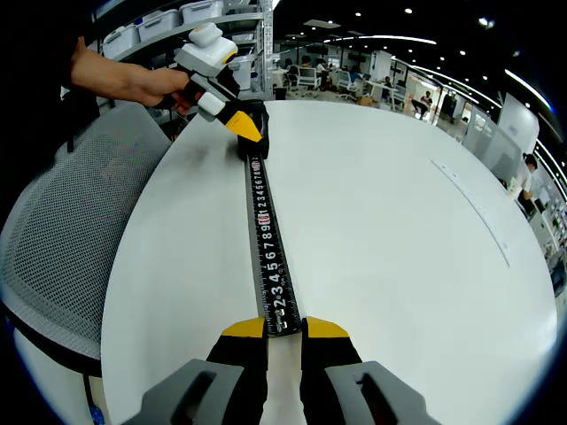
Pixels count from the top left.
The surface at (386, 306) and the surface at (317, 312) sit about 62mm from each other.
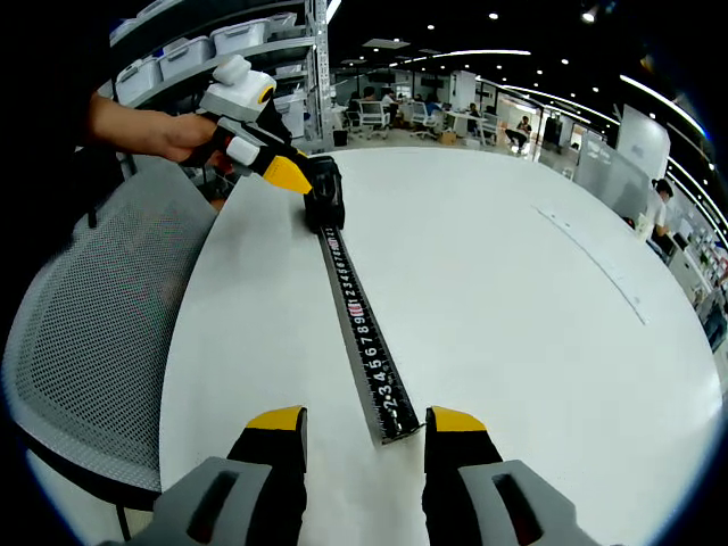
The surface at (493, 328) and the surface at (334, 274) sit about 150mm from each other.
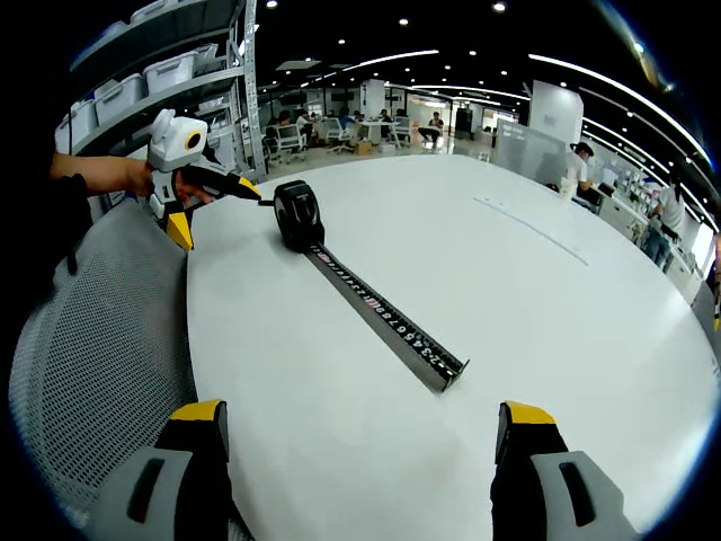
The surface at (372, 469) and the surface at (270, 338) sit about 141mm from each other.
